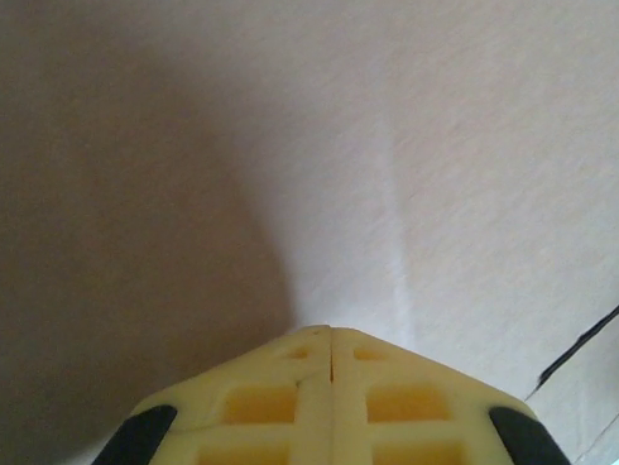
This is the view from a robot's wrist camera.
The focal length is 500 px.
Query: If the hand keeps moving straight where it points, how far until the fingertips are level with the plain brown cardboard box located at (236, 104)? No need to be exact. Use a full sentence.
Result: The plain brown cardboard box located at (236, 104) lies ahead of the gripper tips, along the gripper axis, by 2 cm.
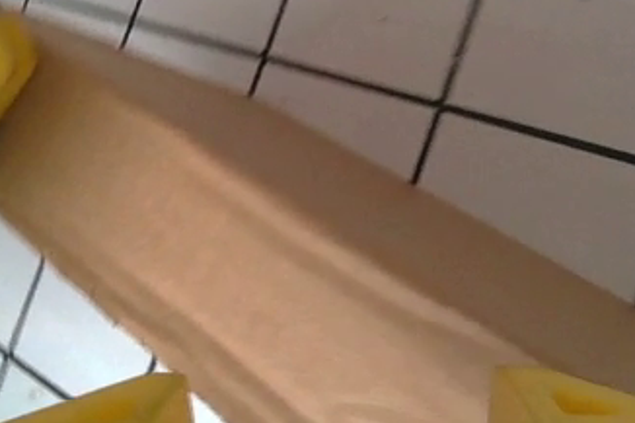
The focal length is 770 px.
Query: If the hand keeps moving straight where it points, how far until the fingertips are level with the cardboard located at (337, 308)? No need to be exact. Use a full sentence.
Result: The cardboard located at (337, 308) lies ahead of the gripper tips, along the gripper axis, by 6 cm.
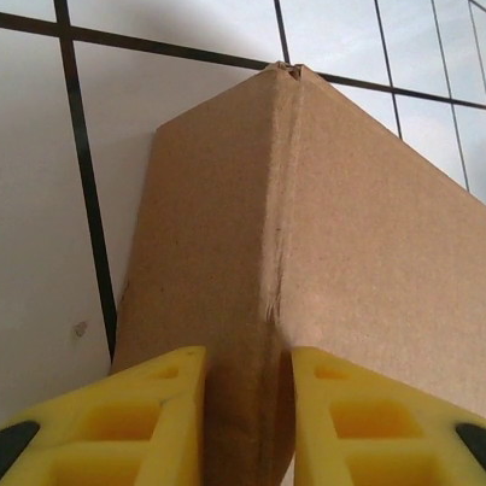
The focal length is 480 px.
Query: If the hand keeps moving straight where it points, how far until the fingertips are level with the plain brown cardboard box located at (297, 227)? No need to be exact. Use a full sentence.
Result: The plain brown cardboard box located at (297, 227) lies ahead of the gripper tips, along the gripper axis, by 2 cm.
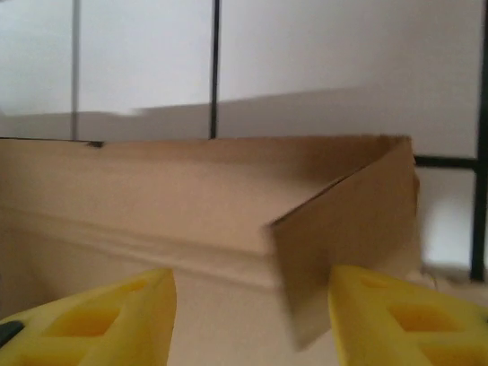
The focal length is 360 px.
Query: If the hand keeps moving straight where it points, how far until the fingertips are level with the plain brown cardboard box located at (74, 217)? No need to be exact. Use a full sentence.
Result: The plain brown cardboard box located at (74, 217) lies ahead of the gripper tips, along the gripper axis, by 10 cm.
